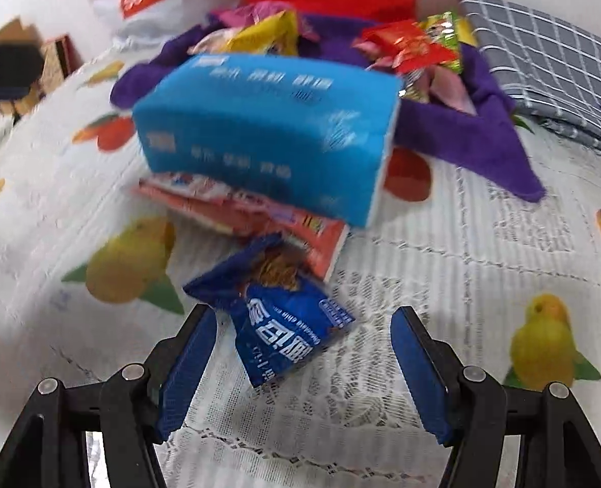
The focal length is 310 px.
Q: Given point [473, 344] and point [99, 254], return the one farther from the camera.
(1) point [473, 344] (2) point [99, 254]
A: (2)
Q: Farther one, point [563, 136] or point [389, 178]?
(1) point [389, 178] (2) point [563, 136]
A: (2)
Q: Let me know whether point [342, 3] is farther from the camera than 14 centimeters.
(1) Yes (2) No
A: (1)
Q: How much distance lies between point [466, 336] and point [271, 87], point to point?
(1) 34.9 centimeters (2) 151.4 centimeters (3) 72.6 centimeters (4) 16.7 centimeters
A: (4)
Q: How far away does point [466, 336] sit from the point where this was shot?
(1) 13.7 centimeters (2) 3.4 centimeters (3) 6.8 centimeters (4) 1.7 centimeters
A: (1)
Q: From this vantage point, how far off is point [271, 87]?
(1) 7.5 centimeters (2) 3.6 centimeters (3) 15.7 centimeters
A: (3)
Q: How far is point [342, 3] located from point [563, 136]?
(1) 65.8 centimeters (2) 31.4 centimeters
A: (2)
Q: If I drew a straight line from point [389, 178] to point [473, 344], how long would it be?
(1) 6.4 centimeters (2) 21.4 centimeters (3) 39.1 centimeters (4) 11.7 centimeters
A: (4)
